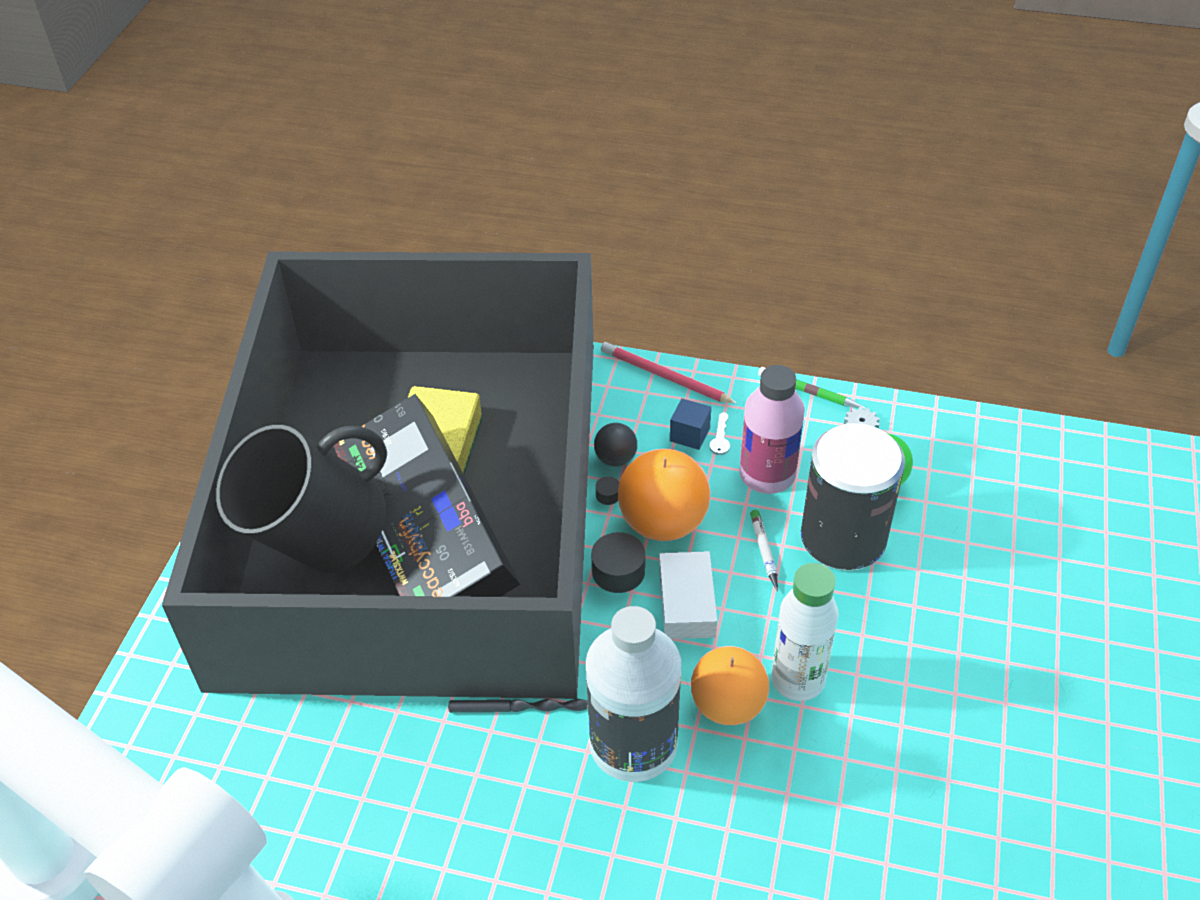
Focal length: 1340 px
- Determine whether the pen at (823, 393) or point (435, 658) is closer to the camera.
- point (435, 658)
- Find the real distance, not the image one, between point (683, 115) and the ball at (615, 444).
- 1.68m
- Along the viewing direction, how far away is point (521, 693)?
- 1.05m
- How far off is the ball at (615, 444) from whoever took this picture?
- 1.19m
